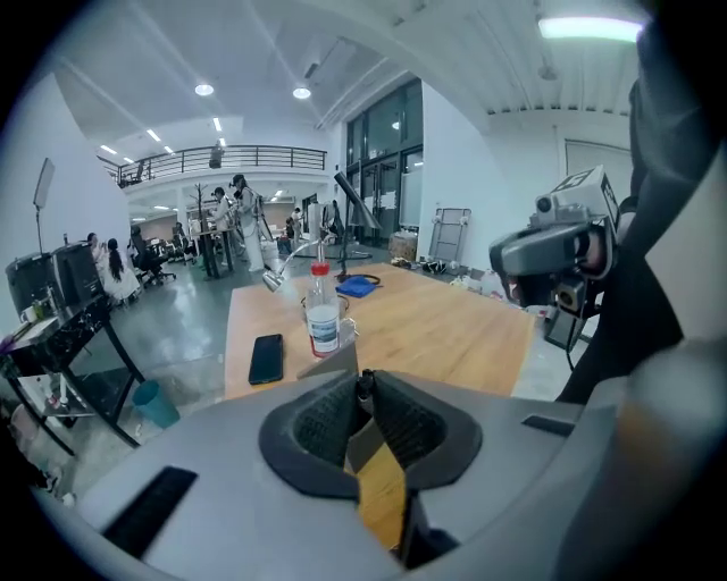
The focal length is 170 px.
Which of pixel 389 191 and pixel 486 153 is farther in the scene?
pixel 389 191

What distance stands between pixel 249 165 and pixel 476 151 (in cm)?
608.8

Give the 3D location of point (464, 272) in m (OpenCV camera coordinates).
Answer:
(1.697, -0.267, 2.647)

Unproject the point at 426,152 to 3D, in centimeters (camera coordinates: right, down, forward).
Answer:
(122.3, -264.9, 270.0)

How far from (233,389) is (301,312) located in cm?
33.3

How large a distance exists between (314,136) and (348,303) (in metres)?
7.030

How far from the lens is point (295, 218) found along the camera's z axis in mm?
5205

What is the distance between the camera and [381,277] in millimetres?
967

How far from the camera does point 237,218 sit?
234.3cm

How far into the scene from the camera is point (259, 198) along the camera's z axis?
2232 mm

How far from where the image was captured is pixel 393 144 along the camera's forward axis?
3550mm

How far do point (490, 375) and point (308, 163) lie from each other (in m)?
6.980

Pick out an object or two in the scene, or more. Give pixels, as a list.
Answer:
- pen [365,386]

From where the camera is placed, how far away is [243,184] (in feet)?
6.635

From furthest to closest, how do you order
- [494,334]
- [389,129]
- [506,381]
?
[389,129]
[494,334]
[506,381]

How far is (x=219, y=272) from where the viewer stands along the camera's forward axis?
2.592 meters

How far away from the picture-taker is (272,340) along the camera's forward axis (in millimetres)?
412

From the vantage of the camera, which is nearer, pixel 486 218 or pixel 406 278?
pixel 406 278
